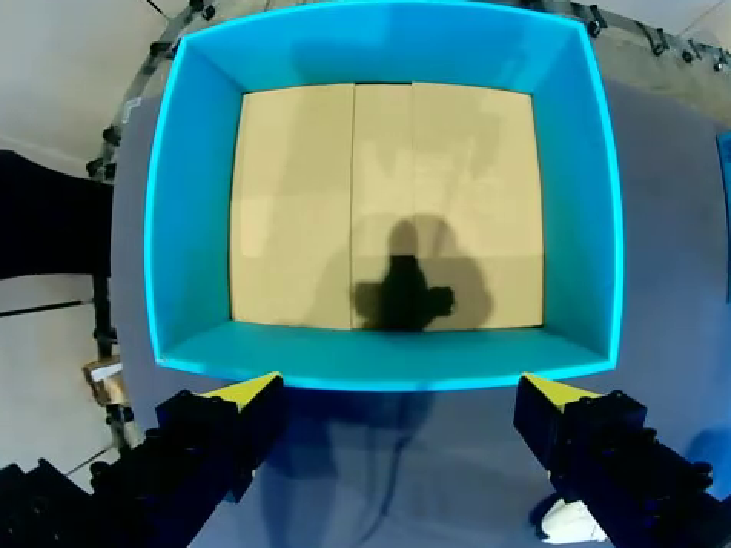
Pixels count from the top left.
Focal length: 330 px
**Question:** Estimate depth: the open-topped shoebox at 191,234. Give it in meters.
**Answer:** About 0.28m.

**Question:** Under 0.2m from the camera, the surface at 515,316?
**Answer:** No.

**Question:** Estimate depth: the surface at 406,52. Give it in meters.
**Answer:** About 0.26m.

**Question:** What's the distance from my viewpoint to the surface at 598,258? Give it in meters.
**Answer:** About 0.21m.

